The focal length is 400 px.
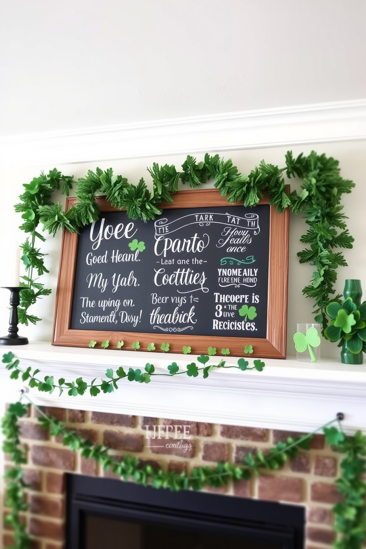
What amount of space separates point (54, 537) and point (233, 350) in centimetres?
105

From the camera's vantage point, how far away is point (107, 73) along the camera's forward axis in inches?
51.2

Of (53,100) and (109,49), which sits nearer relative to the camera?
(109,49)

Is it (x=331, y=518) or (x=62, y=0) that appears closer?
(x=62, y=0)

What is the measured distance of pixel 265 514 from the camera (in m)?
1.37

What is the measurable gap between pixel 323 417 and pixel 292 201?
2.40ft

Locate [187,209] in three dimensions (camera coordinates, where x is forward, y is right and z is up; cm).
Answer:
(155, 2, 25)

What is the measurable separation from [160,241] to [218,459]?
832 millimetres

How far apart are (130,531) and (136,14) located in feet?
5.76

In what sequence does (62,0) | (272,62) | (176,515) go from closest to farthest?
(62,0) < (272,62) < (176,515)

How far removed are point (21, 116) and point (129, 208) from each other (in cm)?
59

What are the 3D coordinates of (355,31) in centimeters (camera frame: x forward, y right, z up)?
(109, 47, 67)

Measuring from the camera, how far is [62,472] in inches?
61.8

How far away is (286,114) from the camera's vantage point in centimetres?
147

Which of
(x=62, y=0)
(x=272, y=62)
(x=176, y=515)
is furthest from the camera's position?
(x=176, y=515)

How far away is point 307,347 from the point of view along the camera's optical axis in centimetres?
130

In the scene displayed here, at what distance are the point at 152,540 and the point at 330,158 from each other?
155 cm

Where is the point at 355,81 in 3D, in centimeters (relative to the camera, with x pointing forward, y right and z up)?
(130, 57, 63)

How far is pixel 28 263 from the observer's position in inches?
65.2

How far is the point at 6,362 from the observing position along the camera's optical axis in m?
1.45

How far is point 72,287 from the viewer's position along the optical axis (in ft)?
5.32

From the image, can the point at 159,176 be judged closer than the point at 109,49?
No

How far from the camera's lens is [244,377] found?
1255 mm
